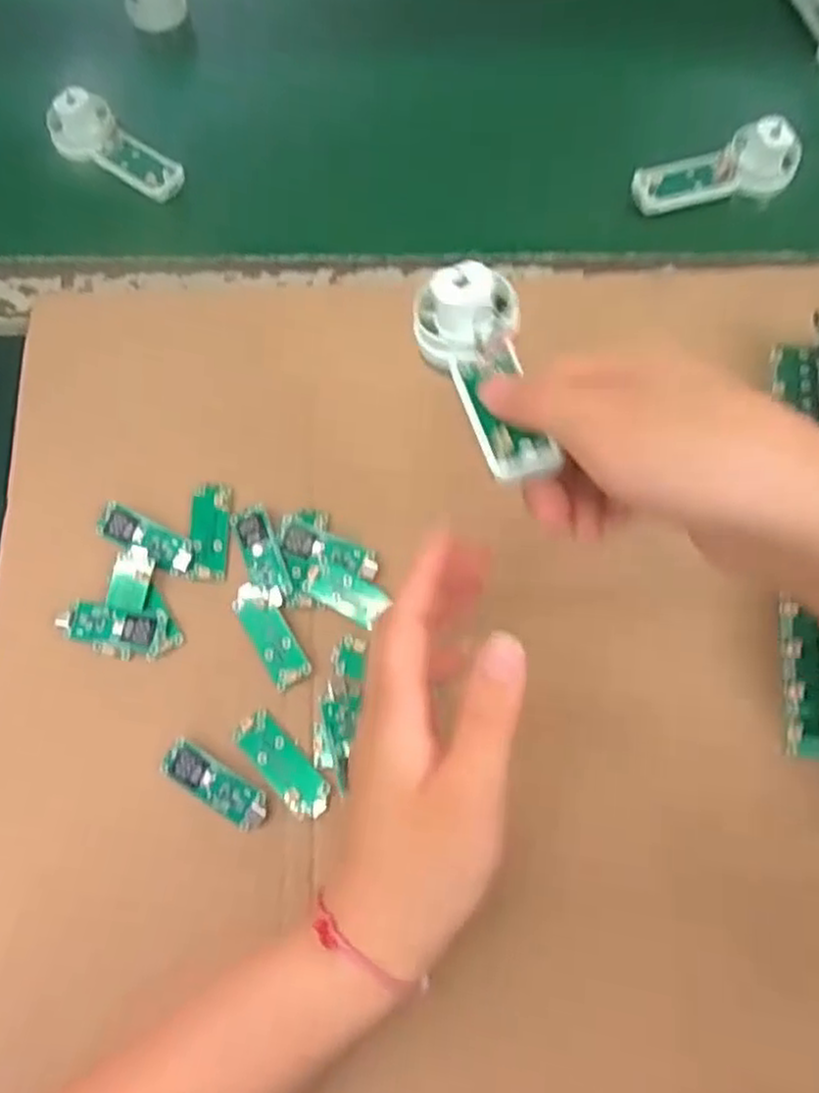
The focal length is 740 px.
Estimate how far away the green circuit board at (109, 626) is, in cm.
34.6
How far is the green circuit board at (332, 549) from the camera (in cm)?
35.5
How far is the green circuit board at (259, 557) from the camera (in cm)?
35.6
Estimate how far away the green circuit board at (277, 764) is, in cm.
32.6
